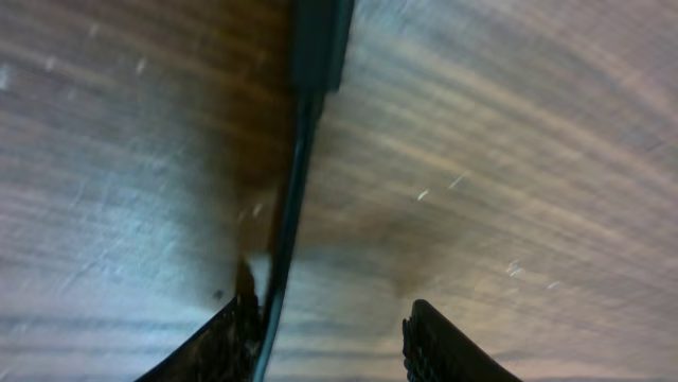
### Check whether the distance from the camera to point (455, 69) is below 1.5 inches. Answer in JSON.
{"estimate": false}

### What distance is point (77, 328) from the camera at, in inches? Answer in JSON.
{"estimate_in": 3.7}

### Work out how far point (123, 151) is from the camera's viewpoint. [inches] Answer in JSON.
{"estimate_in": 3.0}

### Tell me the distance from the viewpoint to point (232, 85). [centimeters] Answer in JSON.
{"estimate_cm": 7.6}

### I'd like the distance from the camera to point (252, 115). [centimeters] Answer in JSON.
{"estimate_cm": 7.9}

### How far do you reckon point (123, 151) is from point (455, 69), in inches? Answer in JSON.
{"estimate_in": 3.1}

